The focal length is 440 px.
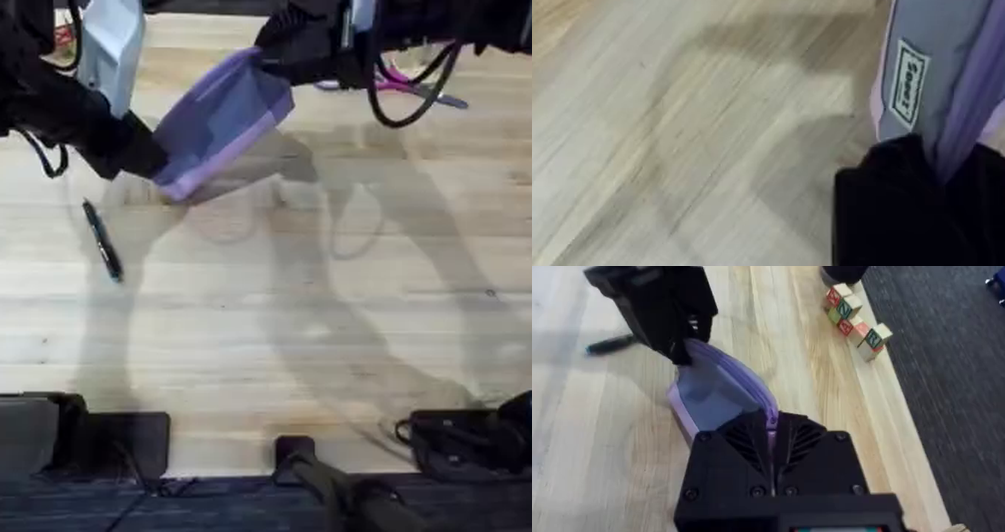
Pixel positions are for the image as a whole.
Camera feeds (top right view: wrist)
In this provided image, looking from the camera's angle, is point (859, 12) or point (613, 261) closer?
point (859, 12)

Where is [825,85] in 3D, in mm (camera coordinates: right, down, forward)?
(37, -31, 282)

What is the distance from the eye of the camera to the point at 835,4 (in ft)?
0.903

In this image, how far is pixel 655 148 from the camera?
0.304 metres

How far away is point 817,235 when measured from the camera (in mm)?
293

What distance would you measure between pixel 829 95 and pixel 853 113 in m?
0.020

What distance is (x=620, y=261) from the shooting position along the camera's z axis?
0.316 metres

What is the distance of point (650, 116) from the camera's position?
0.990 ft

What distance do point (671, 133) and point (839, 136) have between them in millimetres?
110

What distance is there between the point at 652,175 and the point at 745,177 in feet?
0.202

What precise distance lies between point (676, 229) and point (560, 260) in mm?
83

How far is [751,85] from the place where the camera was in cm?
28.9

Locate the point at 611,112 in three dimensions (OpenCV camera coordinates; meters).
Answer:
(-0.101, -0.014, 0.306)

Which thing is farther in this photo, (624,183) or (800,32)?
(624,183)

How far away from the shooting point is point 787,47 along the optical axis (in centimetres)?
28.3

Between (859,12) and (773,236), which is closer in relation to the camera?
(859,12)

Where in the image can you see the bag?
(986,4)

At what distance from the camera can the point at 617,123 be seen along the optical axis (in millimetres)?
306
